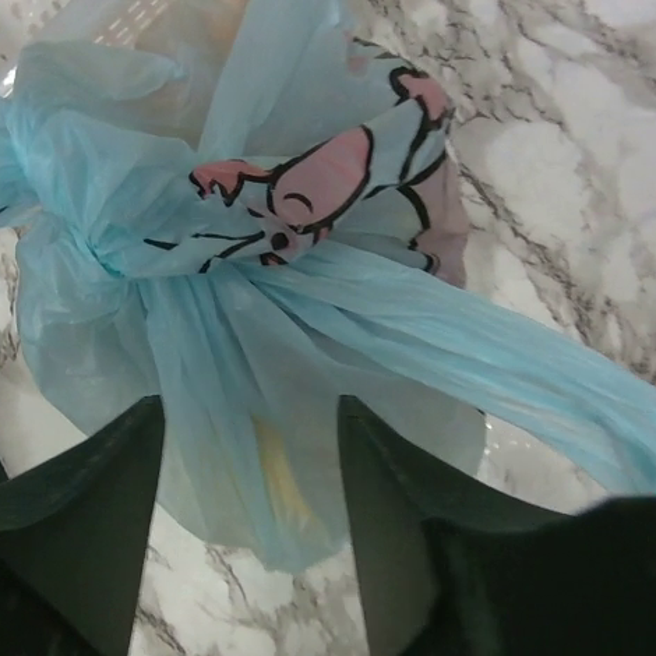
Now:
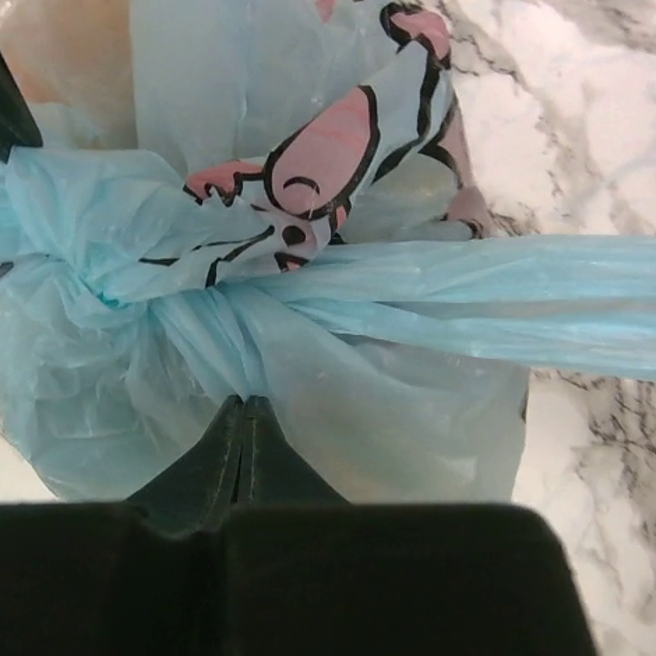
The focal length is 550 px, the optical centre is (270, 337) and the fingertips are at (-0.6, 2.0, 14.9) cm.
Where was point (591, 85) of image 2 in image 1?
[626, 141]
